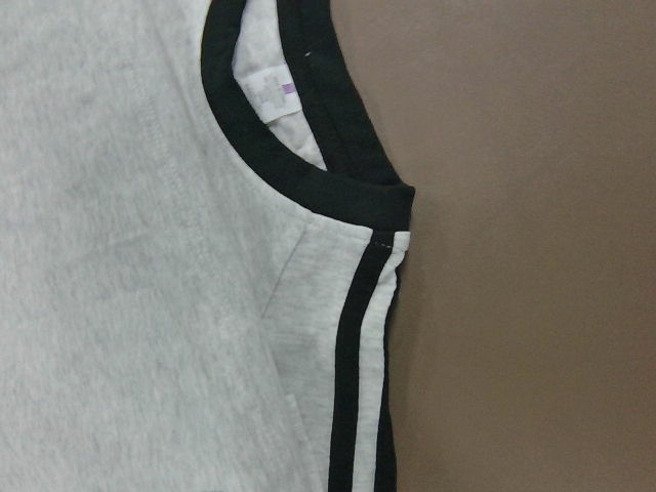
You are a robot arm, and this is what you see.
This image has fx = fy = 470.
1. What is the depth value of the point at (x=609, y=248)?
Around 21.2 centimetres.
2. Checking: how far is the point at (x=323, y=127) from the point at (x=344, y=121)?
Somewhere around 1.1 centimetres.
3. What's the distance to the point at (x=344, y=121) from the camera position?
I'd estimate 23.1 centimetres.
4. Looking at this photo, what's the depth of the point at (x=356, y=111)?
Approximately 23.1 centimetres.
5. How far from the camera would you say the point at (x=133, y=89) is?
24.9 centimetres or so.
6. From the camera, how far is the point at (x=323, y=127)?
I'd estimate 23.3 centimetres.
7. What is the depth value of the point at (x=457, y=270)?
It's about 22.0 centimetres away.
